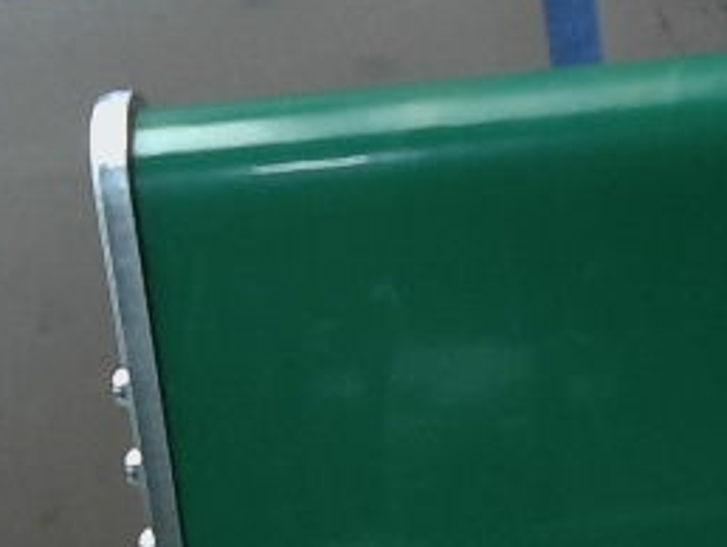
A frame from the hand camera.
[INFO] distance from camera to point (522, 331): 200 millimeters
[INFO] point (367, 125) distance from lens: 198 millimeters
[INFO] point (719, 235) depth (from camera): 195 millimeters
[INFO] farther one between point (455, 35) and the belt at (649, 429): point (455, 35)
